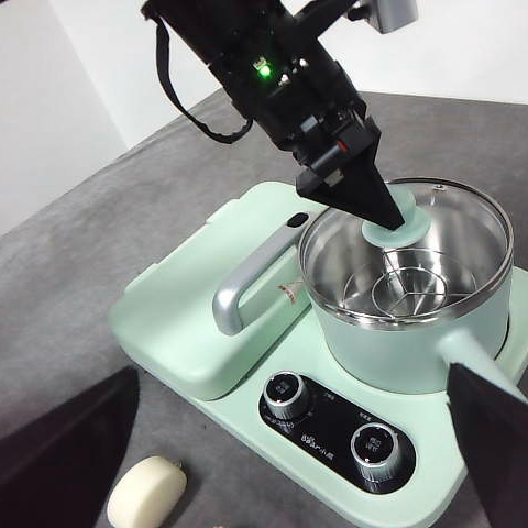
Where's the smooth bun seen at <149, 491> relative to you, gripper frame, all three ways? No need to be exact.
Answer:
Head 4 inches left, 9 inches down and 8 inches forward.
What's the forward offset of the steamer seen at <416, 331> from the fingertips along the tool axis? No need to be exact.
Answer:
It's 7 inches.
Does the ray from the fingers go within 2 inches of the steamer seen at <416, 331>?
Answer:
no
